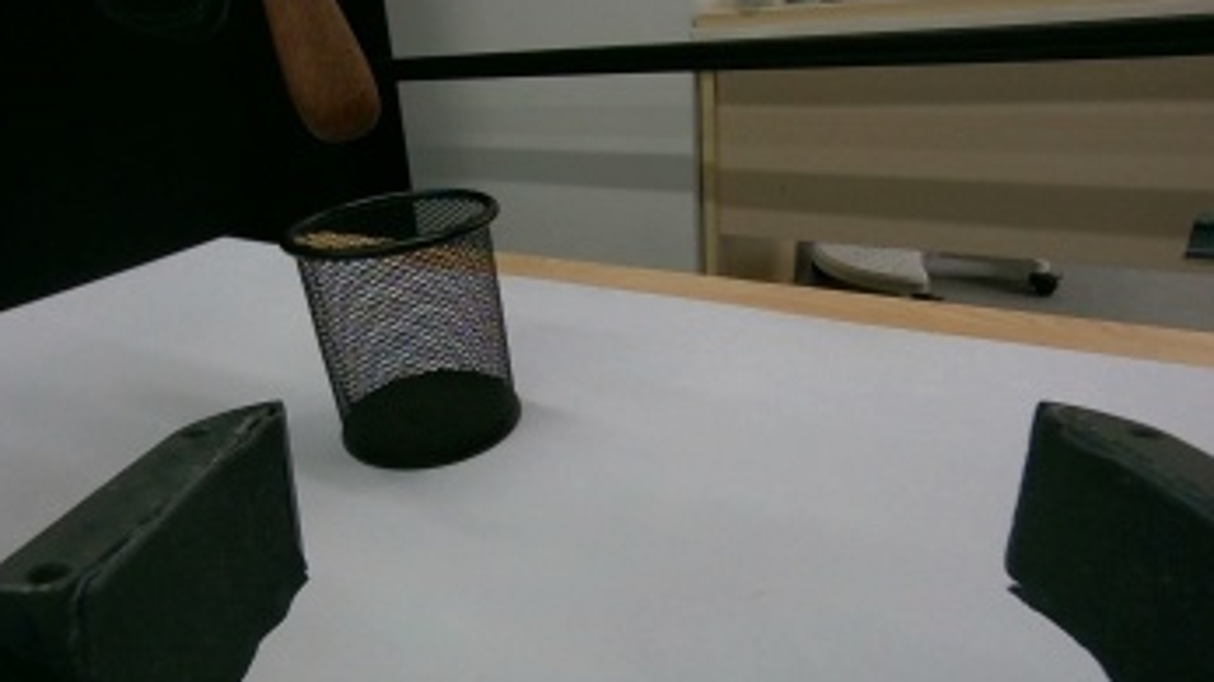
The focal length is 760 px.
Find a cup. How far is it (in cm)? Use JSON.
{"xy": [397, 264], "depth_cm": 28.7}
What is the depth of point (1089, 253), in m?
1.26
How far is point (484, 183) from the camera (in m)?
1.80
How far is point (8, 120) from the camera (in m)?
0.92
